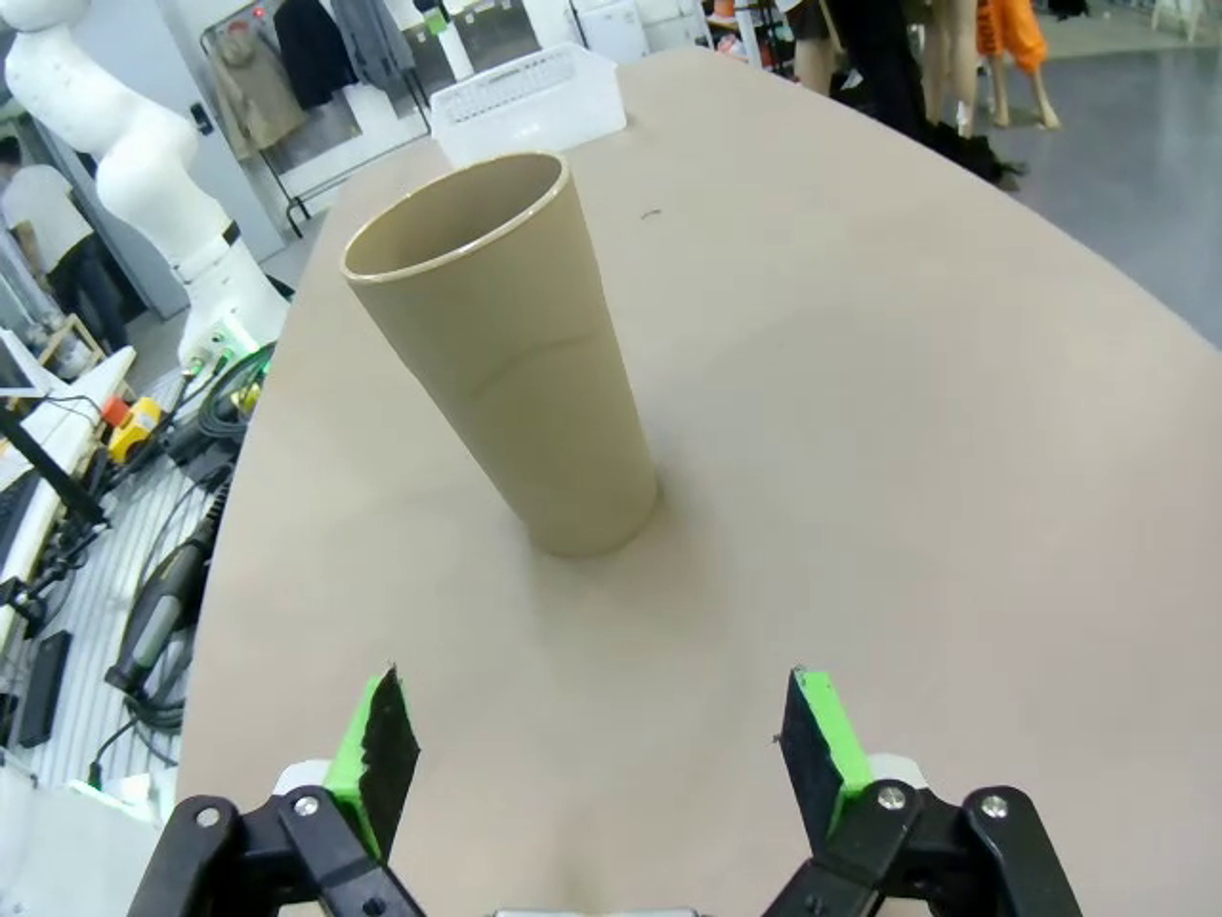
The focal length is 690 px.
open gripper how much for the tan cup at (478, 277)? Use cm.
7.1 centimetres
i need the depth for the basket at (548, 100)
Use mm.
640 millimetres
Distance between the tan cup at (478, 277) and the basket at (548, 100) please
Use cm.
55.7 centimetres
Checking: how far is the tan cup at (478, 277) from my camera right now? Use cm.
19.7 centimetres
